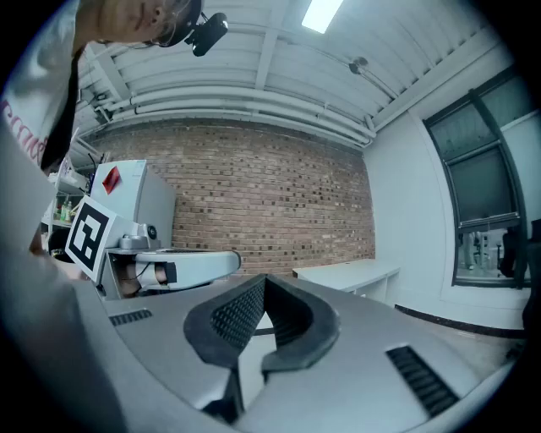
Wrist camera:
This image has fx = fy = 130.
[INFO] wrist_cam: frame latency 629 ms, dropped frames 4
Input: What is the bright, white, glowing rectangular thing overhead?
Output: A ceiling light
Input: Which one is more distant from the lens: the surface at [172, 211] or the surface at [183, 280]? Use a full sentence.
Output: Checking the surface at [172, 211] against the surface at [183, 280], the farther from the camera turns out to be the surface at [172, 211].
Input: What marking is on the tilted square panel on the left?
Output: It has a black-and-white square fiducial marker pattern on it.
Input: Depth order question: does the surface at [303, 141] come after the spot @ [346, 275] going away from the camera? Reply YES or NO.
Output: YES
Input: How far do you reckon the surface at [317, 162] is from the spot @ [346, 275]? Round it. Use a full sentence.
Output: The 3D distance between the surface at [317, 162] and the spot @ [346, 275] comes to 5 ft.
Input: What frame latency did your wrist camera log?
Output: 629 ms
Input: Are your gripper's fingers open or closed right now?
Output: Closed, or nearly closed
